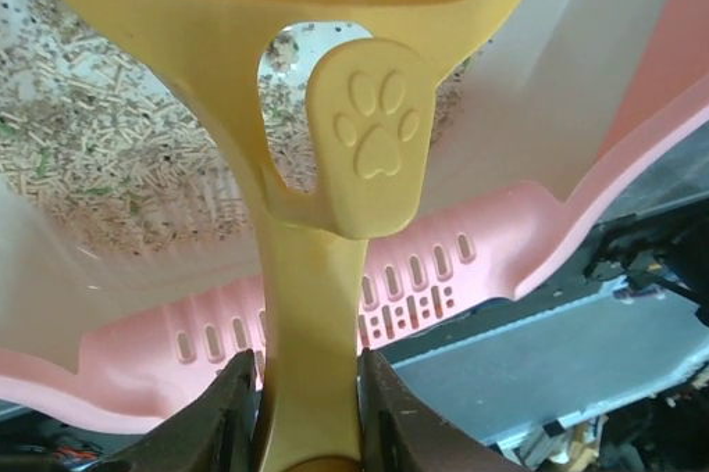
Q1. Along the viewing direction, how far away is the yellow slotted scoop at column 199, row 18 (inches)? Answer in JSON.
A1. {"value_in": 3.4}

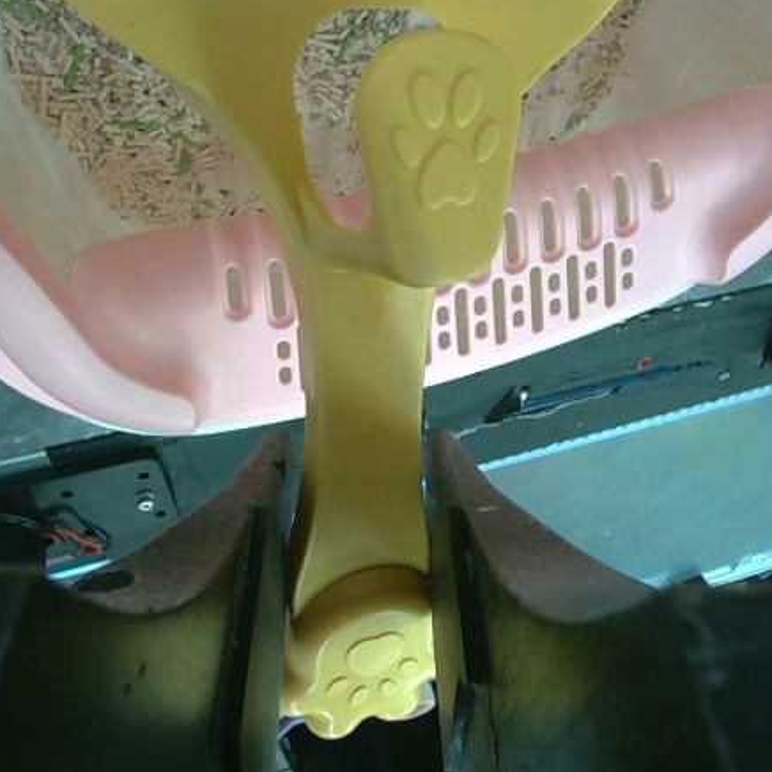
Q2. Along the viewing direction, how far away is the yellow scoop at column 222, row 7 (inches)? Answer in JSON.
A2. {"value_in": 3.2}

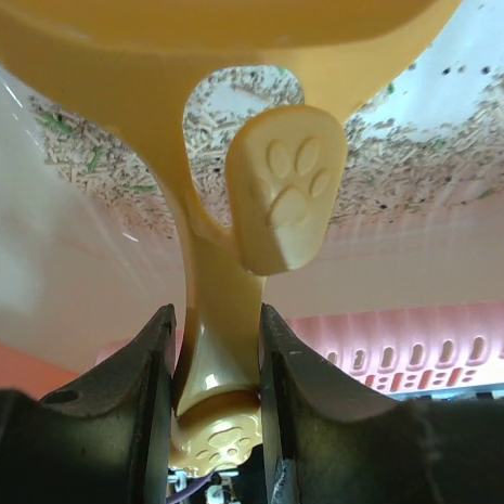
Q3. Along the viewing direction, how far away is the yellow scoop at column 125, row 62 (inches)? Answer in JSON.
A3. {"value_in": 3.0}

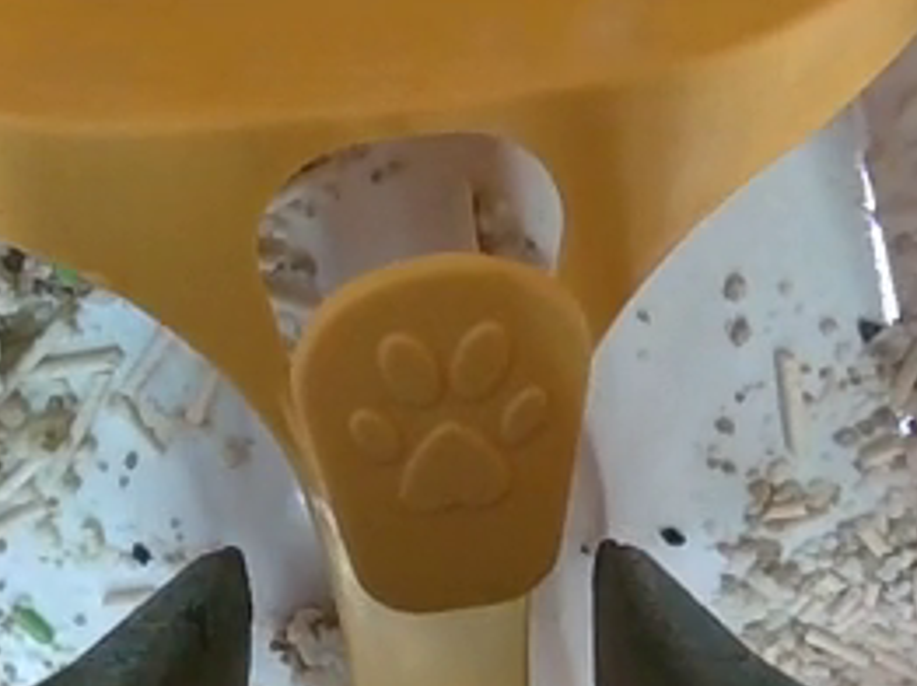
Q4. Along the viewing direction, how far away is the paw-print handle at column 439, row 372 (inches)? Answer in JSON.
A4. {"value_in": 3.7}

